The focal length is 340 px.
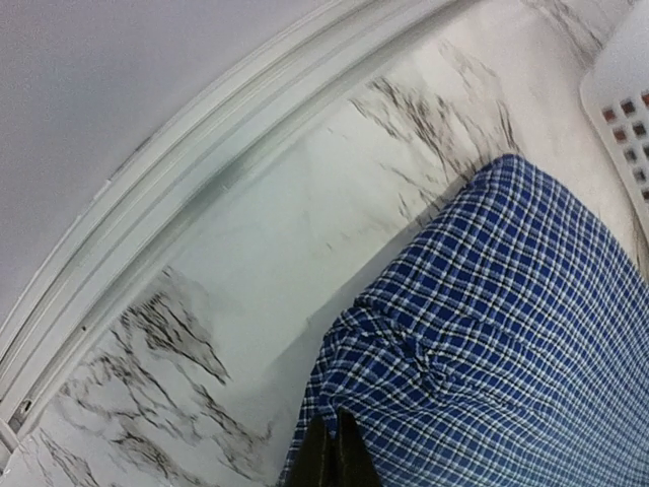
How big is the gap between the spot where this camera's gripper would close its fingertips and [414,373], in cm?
3.1

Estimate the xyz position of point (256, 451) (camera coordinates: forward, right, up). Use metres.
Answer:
(0.111, -0.028, -0.075)

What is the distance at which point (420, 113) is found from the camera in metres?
0.121

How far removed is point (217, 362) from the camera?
11.1cm

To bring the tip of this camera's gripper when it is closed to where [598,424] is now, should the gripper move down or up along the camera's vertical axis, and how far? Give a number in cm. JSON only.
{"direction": "down", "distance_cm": 3.4}

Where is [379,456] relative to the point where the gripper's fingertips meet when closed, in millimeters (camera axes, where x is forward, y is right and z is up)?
(4, 15, -14)

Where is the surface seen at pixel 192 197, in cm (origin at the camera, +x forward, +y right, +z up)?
(11.2, -4.8, 1.8)

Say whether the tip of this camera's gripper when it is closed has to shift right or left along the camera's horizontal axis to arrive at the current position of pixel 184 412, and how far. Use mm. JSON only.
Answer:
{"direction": "left", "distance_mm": 55}

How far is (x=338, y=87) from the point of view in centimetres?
11.8

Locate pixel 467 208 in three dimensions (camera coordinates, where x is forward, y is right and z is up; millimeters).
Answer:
(114, 48, 15)

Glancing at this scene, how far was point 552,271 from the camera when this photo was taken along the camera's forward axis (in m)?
0.114

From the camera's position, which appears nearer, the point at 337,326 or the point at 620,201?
the point at 337,326

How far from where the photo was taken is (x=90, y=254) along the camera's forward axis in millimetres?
107

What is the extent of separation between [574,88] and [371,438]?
0.606ft

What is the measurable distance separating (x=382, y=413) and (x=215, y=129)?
112mm

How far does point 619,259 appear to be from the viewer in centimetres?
12.3

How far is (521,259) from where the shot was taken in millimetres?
112

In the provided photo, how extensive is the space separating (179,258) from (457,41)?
0.145 metres

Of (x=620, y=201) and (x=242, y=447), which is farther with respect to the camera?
(x=620, y=201)

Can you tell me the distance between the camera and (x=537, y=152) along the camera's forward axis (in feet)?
0.416

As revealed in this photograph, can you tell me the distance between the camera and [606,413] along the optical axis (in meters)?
0.120

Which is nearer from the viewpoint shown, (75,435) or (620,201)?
(75,435)

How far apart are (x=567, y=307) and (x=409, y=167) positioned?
0.283ft

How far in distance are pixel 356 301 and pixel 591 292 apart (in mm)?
105

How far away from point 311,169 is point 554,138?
0.368 feet
